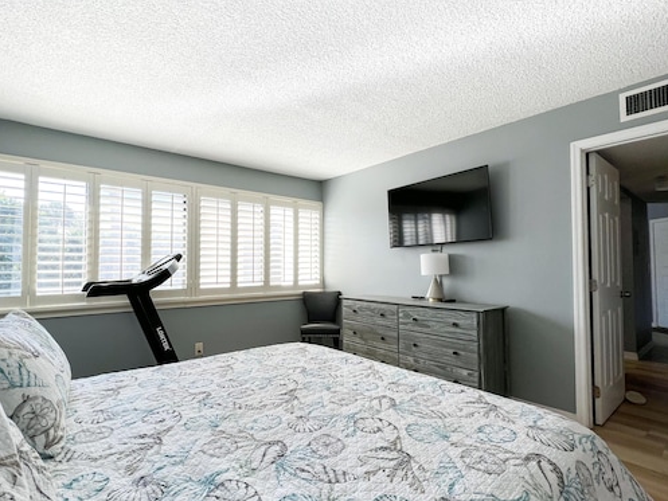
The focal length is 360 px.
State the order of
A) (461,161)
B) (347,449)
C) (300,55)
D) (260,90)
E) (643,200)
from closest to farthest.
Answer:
(347,449), (300,55), (260,90), (461,161), (643,200)

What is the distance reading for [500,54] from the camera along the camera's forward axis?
215cm

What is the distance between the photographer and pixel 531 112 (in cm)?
298

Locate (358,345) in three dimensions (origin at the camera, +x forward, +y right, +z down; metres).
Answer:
(3.79, 0.25, 1.01)

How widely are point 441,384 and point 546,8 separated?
184cm

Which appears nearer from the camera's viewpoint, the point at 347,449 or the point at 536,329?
the point at 347,449

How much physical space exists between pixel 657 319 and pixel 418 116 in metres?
6.71

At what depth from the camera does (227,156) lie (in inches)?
154

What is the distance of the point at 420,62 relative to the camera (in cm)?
220

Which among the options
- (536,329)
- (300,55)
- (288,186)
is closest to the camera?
(300,55)

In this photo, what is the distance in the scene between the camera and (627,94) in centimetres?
256

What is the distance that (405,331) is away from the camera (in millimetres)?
3331

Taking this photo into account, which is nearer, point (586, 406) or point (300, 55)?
point (300, 55)

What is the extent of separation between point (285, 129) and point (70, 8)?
5.67 ft

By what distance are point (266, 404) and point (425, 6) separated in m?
1.93

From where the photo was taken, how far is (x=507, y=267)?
125 inches

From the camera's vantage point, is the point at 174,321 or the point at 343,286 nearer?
the point at 174,321

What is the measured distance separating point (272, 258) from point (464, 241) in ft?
7.48

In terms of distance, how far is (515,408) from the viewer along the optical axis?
1349mm

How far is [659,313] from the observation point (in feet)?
21.8

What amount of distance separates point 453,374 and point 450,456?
206 centimetres

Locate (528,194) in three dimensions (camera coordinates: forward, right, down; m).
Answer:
(3.07, 1.61, -0.47)

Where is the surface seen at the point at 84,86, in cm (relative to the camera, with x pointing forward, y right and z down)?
(238, -169, -111)
